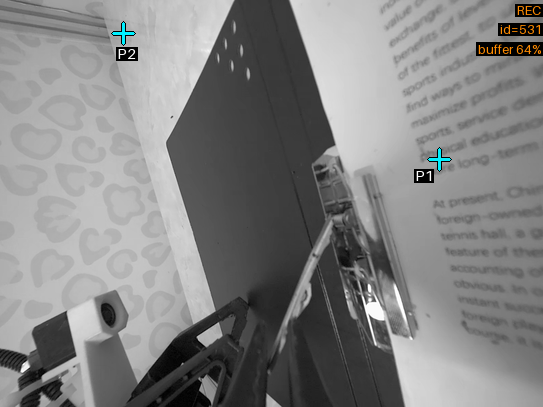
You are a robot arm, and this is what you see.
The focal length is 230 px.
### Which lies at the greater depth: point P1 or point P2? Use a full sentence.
Of point P1 and point P2, the more remote from the camera is point P2.

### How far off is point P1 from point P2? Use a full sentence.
As the crow flies, point P2 to point P1 is 50.1 cm.

